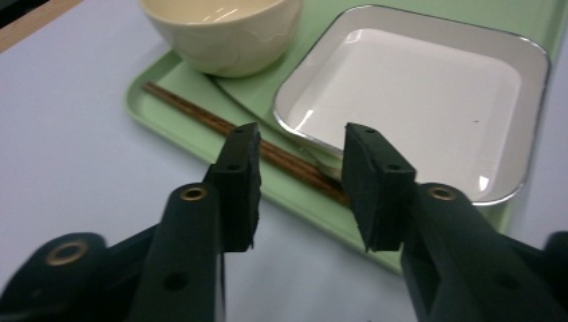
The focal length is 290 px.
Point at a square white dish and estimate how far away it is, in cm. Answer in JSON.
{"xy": [430, 78], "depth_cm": 22.7}
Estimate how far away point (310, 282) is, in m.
0.154
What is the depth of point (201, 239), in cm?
6.1
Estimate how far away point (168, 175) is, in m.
0.197
